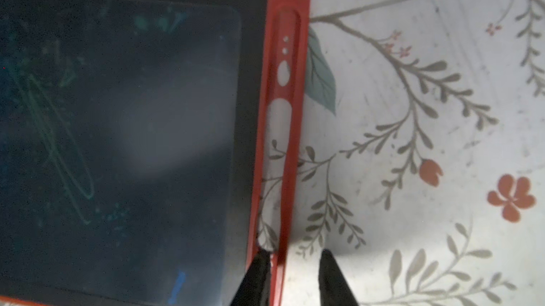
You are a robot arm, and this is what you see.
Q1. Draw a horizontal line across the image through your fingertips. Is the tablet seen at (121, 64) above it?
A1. Yes.

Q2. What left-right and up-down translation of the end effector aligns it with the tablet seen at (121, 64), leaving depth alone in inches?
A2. Left: 2.8 inches, then up: 2.6 inches.

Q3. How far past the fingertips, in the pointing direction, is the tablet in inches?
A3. 1.3 inches.

